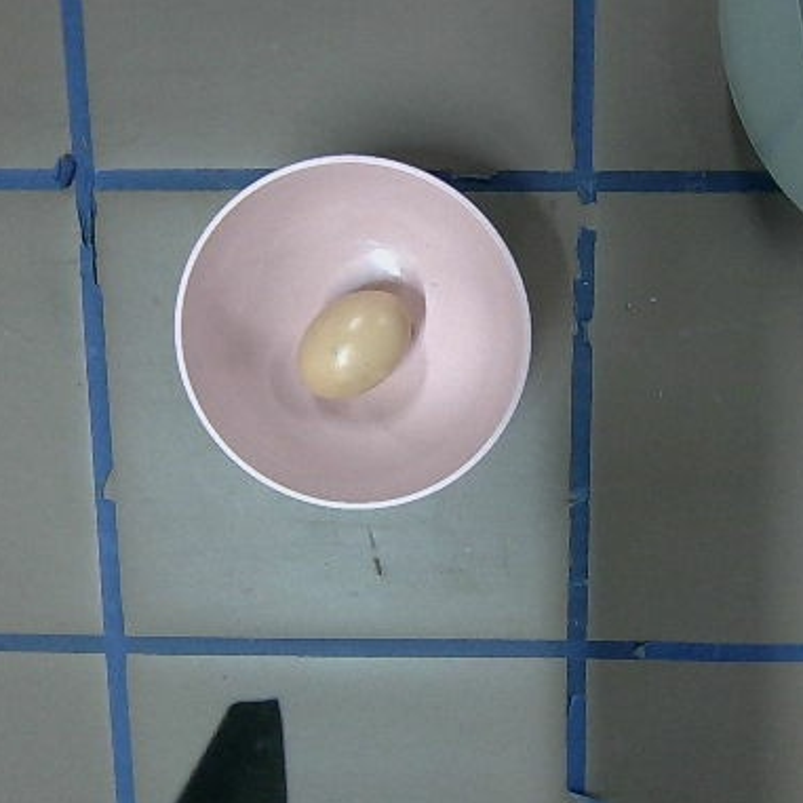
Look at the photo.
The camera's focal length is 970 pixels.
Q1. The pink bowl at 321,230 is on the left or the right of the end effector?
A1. left

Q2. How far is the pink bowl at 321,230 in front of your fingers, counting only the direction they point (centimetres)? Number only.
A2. 27.6

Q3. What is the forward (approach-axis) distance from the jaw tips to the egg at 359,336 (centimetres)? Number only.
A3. 26.7

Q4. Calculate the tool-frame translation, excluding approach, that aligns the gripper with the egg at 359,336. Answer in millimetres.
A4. 73 to the left, then 45 up

